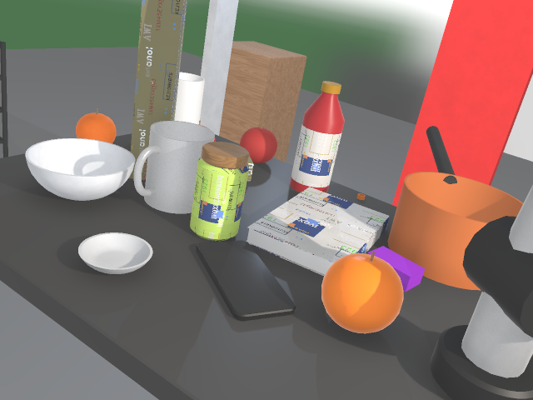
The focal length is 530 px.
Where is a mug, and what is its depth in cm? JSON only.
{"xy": [171, 165], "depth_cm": 69.5}
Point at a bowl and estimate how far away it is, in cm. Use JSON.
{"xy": [115, 252], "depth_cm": 60.0}
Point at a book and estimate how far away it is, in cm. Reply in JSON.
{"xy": [317, 230], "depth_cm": 70.2}
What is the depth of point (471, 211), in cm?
79.3
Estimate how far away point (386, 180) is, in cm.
354.8
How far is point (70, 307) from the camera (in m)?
0.507
